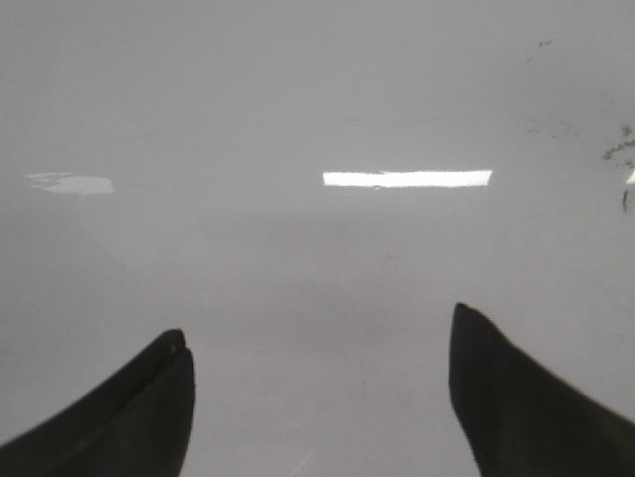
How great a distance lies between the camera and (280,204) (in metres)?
0.36

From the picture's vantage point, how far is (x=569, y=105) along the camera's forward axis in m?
0.34

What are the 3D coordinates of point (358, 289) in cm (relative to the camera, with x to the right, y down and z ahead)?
(3.2, 4.5, 35.4)

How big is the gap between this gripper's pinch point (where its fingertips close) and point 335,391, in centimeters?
25.8

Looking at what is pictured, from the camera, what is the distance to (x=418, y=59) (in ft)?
1.14

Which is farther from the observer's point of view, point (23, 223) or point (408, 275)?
point (23, 223)

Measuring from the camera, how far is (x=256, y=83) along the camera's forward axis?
358mm

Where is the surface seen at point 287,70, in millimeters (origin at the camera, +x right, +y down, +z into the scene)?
(-20, -114, 355)

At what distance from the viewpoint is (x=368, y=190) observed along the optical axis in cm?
35.1

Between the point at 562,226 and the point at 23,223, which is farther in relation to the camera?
the point at 23,223

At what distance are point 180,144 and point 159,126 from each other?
0.068 feet

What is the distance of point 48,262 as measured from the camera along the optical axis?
37.8 centimetres

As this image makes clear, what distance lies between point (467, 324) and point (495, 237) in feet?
0.82

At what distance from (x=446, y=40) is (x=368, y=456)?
302mm

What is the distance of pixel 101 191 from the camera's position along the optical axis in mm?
372

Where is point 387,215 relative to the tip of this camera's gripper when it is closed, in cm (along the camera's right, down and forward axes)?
(4.9, -4.0, 23.4)

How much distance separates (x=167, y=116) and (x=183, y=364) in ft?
0.96

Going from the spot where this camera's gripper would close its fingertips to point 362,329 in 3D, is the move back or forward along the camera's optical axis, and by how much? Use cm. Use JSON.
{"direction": "forward", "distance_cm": 23.8}

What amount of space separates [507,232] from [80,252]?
12.39 inches

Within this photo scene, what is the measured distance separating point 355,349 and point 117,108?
25.1 centimetres

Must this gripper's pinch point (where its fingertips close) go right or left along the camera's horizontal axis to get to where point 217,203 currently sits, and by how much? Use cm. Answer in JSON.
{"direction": "left", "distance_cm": 7.5}

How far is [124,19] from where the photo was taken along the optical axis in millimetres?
366

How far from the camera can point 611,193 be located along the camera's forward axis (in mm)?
335

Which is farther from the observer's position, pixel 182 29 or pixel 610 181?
pixel 182 29

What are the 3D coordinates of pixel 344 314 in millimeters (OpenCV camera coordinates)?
(22, 64, 355)
